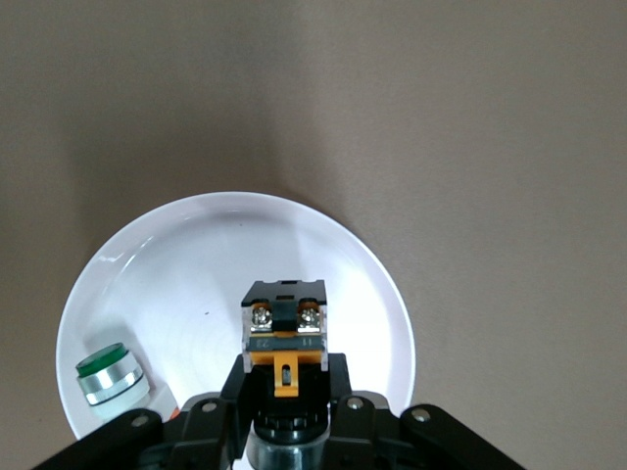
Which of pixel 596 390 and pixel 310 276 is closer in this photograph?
pixel 310 276

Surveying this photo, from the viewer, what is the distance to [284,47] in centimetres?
19.0

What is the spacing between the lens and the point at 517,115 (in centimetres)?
20.0

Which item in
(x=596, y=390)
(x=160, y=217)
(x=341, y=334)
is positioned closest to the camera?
(x=160, y=217)

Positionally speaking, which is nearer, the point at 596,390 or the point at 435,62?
the point at 435,62

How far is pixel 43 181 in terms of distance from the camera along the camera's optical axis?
0.193m

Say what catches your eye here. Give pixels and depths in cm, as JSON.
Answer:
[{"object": "plate", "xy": [197, 265], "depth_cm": 19.4}, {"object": "orange switch", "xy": [285, 334], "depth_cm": 12.0}]

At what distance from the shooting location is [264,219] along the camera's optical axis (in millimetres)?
189

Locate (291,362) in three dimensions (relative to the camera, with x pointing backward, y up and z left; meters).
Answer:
(-0.120, -0.040, 0.008)

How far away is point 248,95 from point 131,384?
156 mm

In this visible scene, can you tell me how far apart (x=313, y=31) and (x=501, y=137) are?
113 millimetres

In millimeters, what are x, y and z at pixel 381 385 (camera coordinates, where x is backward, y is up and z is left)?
(-206, -81, -36)

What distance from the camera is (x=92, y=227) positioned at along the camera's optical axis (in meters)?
0.196

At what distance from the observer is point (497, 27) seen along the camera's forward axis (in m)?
0.193

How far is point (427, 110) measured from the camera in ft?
0.647

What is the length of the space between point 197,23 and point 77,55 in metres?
0.061

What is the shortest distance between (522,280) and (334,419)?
0.154 m

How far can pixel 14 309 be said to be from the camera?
7.90 inches
